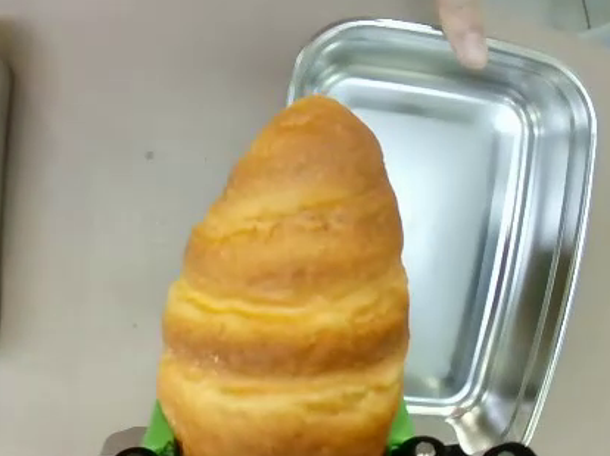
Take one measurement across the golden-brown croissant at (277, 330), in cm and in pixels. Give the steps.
Actual span ≈ 5.6 cm
Edges: (163, 314), (407, 349)
Span in pixels = √((407 - 163)² + (349 - 314)²) = 246 px
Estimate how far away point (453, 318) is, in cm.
25.2
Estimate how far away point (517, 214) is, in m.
0.235
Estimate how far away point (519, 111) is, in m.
0.224
